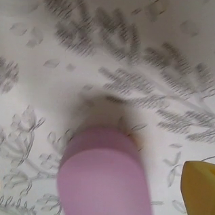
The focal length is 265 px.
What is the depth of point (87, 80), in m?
0.13
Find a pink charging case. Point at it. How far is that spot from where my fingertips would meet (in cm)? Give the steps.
Where the fingertips would meet: pixel (88, 173), depth ≈ 9.4 cm
Pink charging case: pixel (102, 185), depth ≈ 11.4 cm
Forward = object depth - fingertip depth = 11.4 - 9.4 = 2.0 cm
Right of the fingertips ≈ 0.6 cm
Down from the fingertips ≈ 1.3 cm
Distance = √(forward² + right² + down²) = √(2.0² + 0.6² + 1.3²) = 2.5 cm
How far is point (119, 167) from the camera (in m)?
0.11
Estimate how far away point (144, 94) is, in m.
0.13
